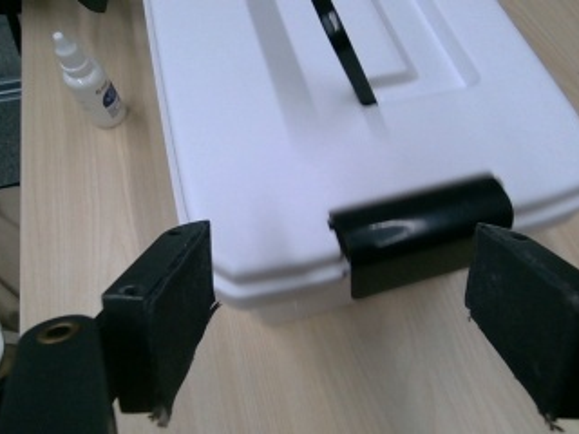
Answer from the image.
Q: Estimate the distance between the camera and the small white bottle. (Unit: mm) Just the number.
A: 289
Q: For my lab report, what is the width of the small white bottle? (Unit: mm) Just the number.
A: 25
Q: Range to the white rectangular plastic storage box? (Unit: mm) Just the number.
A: 159
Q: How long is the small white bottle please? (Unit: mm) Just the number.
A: 81
